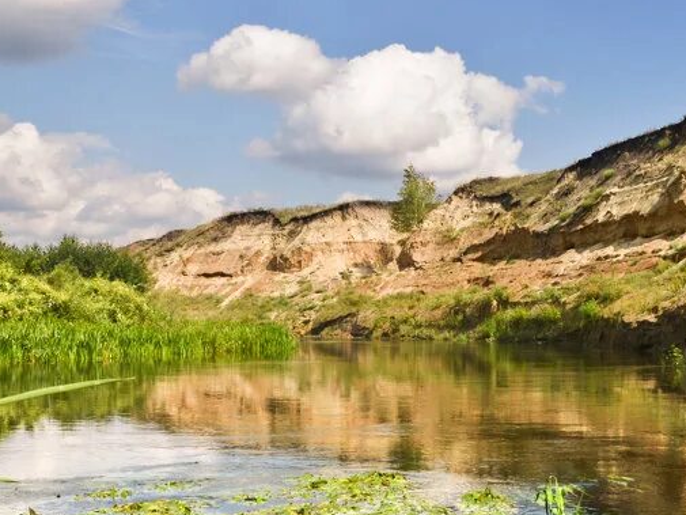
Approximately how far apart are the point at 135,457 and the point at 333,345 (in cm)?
3608

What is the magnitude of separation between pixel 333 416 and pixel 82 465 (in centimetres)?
553

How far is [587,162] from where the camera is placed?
65289mm

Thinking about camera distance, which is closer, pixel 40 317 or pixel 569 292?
pixel 40 317

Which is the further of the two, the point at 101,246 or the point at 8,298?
the point at 101,246

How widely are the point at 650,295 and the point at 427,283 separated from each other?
92.6 feet

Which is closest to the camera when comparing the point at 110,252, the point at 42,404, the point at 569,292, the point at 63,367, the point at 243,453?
the point at 243,453

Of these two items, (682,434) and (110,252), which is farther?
(110,252)

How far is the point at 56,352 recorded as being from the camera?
25.4m

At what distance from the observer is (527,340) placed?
4395 cm

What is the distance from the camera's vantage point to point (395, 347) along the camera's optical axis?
144ft

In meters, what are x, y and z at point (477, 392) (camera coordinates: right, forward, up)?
(2.69, 18.91, -2.68)

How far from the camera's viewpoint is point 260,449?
11.4 m

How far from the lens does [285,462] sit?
10.4 meters

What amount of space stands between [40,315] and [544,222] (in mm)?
37208

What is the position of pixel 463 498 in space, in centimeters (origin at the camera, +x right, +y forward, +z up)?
(106, 822, -209)

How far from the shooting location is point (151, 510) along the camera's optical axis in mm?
7841

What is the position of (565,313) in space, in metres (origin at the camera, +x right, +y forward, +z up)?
(9.90, 41.83, -2.48)

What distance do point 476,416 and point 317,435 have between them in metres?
3.01

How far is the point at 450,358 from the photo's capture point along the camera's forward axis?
33165 mm

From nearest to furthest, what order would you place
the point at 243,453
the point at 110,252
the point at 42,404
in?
the point at 243,453
the point at 42,404
the point at 110,252

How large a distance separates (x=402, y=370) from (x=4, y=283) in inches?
670

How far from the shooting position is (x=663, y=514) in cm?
746
